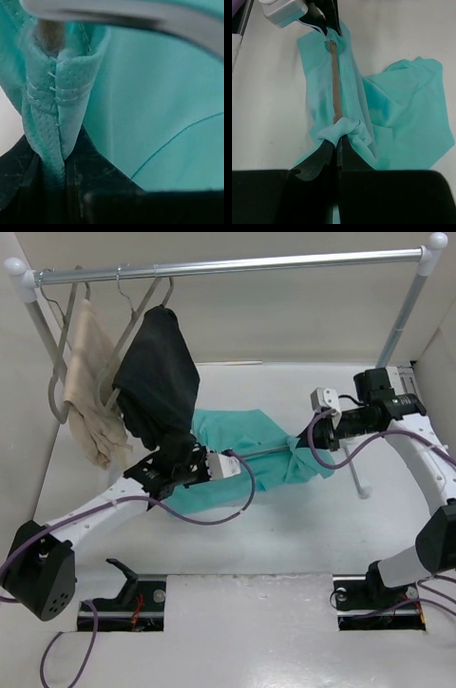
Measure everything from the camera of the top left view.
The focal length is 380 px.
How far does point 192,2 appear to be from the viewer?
0.215 metres

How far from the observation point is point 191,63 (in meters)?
0.226

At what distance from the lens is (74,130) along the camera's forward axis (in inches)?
4.15

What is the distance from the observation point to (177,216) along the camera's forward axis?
34 millimetres

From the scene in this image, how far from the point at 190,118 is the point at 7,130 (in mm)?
148

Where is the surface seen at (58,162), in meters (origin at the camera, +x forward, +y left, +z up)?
(0.105, 0.015, -0.014)

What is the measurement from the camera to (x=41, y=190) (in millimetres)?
102

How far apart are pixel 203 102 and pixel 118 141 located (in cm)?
5.9

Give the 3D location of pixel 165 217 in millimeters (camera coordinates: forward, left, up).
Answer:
(34, -5, -9)

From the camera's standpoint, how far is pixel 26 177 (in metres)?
0.088

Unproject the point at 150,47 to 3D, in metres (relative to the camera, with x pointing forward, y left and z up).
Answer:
(0.228, -0.023, 0.039)

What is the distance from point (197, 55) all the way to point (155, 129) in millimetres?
53

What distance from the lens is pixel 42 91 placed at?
0.098 m

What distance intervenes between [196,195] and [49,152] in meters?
0.074

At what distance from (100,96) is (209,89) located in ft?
0.217

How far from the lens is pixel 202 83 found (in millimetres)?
227

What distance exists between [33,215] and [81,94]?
33 mm

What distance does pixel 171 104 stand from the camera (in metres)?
0.235
